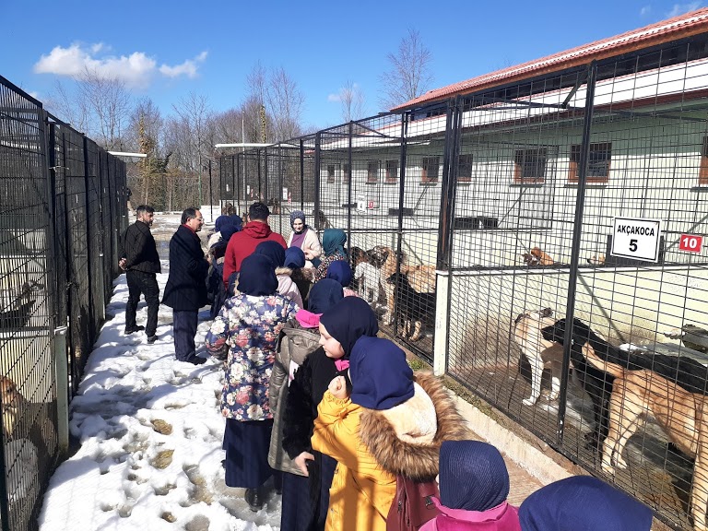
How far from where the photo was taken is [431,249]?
33.5 ft

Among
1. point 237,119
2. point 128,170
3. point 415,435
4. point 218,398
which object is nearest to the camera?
point 415,435

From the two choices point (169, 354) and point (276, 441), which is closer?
point (276, 441)

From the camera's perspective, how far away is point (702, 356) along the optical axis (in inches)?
174

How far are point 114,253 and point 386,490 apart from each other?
10.3 meters

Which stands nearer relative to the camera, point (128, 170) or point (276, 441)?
point (276, 441)

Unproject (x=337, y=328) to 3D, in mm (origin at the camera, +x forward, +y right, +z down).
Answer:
(2604, -81, 315)

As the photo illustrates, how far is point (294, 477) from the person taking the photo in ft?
10.2

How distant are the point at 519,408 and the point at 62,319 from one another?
4113mm

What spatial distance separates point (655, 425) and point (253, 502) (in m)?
3.13

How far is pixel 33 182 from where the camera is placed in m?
3.77

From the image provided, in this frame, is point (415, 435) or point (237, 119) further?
point (237, 119)

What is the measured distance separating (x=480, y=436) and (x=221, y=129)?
5110 centimetres

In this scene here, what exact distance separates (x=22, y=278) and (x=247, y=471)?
203cm

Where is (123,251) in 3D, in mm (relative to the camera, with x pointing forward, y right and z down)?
(6801, -3000, -186)

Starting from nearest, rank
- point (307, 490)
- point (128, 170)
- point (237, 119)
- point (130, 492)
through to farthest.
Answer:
1. point (307, 490)
2. point (130, 492)
3. point (128, 170)
4. point (237, 119)

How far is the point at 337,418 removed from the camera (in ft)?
7.91

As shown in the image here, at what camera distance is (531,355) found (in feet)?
17.5

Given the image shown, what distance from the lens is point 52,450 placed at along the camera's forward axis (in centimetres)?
402

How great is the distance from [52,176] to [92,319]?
321cm

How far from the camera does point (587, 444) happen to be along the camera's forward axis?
4160 millimetres

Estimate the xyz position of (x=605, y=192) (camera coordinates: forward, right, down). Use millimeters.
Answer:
(9492, 4573, -1334)

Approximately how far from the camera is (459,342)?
584 centimetres
